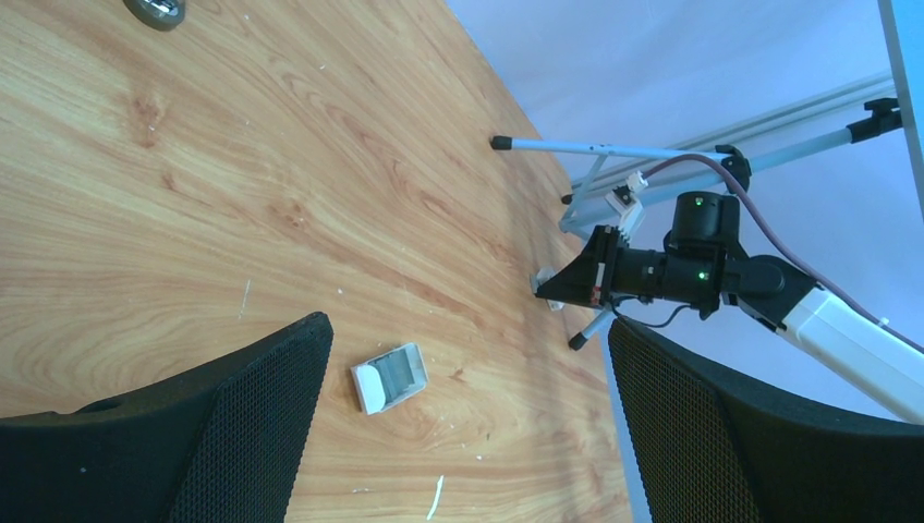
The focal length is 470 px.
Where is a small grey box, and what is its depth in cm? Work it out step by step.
Position in the image: (389, 378)
Edge pixels: (381, 355), (401, 401)
Apparent size = √((401 - 381)² + (401 - 355)²) = 50 px
Real size ≈ 3.3 cm
Distance = focal length · real size / apparent size = 470 · 3.3 / 50 = 31.0 cm
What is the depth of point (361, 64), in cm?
40.1
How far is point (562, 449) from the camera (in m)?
0.563
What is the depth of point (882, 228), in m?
0.723
